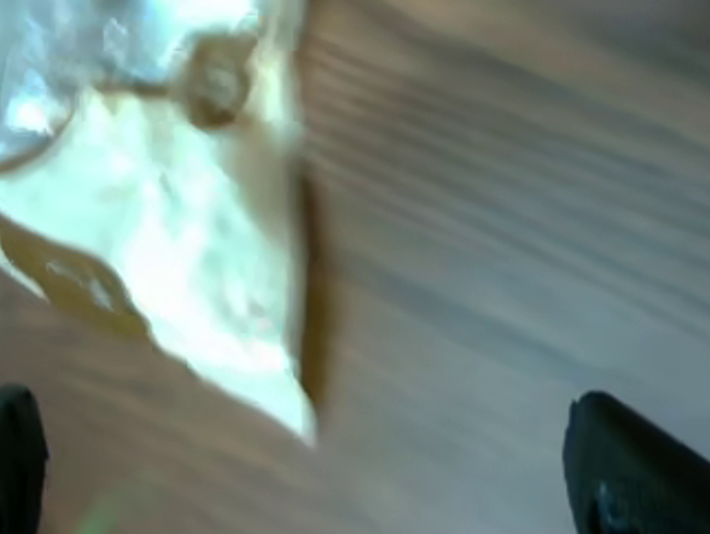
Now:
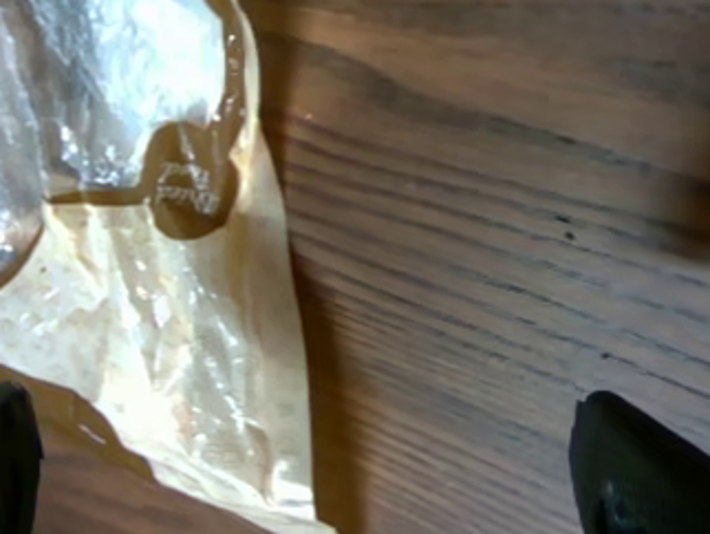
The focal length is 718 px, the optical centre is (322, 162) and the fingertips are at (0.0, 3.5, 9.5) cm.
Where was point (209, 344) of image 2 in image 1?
[221, 223]
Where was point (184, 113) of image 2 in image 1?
[225, 26]
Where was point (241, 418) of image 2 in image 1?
[242, 288]
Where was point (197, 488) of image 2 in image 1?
[189, 349]
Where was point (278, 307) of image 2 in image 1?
[284, 200]
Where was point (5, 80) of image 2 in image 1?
out of view
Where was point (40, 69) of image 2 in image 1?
out of view
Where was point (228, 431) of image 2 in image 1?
[229, 300]
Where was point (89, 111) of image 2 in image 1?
[138, 14]
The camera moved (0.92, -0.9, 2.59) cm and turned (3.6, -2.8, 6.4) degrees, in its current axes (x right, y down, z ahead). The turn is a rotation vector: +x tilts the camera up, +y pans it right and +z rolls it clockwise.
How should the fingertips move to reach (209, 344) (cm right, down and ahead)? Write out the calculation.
In image 1: (221, 223)
Lens distortion: small
Without the rotation = (221, 223) rotated by (-3.6, 2.8, -6.4) degrees = (266, 277)
Parallax in y = 277 − 344 = -67 px
Pixels from centre = 277 − 162 = 115 px
Depth = (focal length × move down − pixels from centre × move ahead) ÷ parallax = (718 × (-0.9) − 115 × 2.59) ÷ (-67) = (-646.2 − 297.85) ÷ (-67) = -944.05 ÷ (-67) = 14.1 cm
Right of the camera = (x − centre x) × depth ÷ focal length = (209 − 322) × 14.1 ÷ 718 = -2.2 cm
Down from the camera = (y − centre y) × depth ÷ focal length = (344 − 162) × 14.1 ÷ 718 = 3.6 cm
From the fingertips = (right, down, depth) − fingertips = (-2.2, 3.6, 14.1) − (0.0, 3.5, 9.5) = (-2.2, 0.1, 4.6) cm
Between the fingers? no
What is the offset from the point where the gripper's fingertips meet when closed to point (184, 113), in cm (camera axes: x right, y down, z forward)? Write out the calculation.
In image 1: (225, 26)
Lens distortion: small
Without the rotation = (225, 26) rotated by (-3.6, 2.8, -6.4) degrees = (249, 82)
Parallax in x = 249 − 184 = 65 px
Pixels from centre = 249 − 322 = -73 px
Depth = (focal length × move right − pixels from centre × move ahead) ÷ parallax = (718 × 0.92 − (-73) × 2.59) ÷ 65 = (660.56 − (-189.07)) ÷ 65 = 849.63 ÷ 65 = 13.1 cm
Right of the camera = (x − centre x) × depth ÷ focal length = (184 − 322) × 13.1 ÷ 718 = -2.5 cm
Down from the camera = (y − centre y) × depth ÷ focal length = (113 − 162) × 13.1 ÷ 718 = -0.9 cm
From the fingertips = (right, down, depth) − fingertips = (-2.5, -0.9, 13.1) − (0.0, 3.5, 9.5) = (-2.5, -4.4, 3.6) cm
Between the fingers? no
